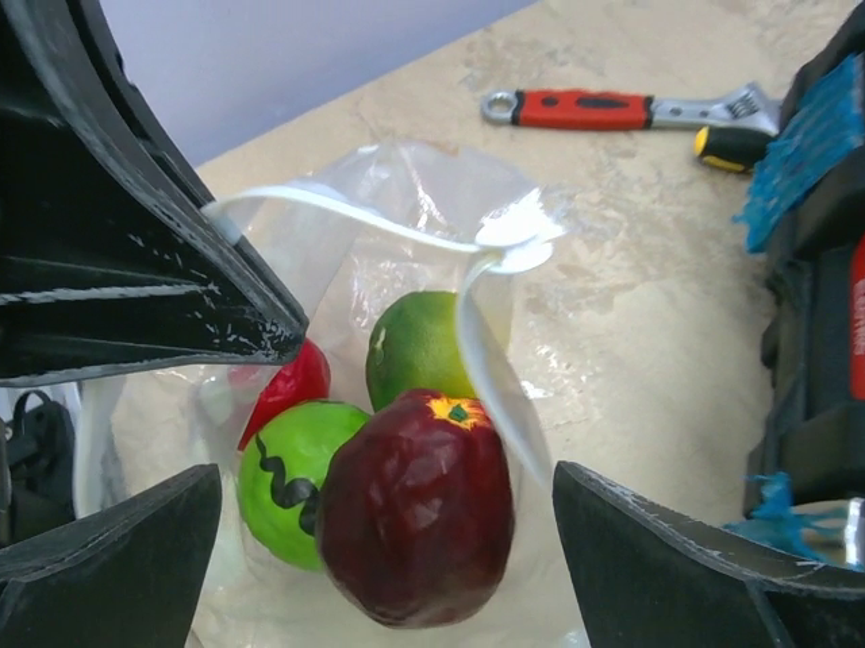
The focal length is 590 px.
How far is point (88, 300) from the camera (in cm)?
13.7
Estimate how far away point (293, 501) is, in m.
0.216
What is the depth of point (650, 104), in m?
0.457
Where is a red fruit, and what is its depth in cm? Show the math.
Location: (416, 498)
Edges: (319, 508), (512, 508)
Size in the image = 512 - 319 = 193 px
True size ≈ 6.7 cm
Distance = focal length × true size / size in the image = 590 × 6.7 / 193 = 20.5 cm
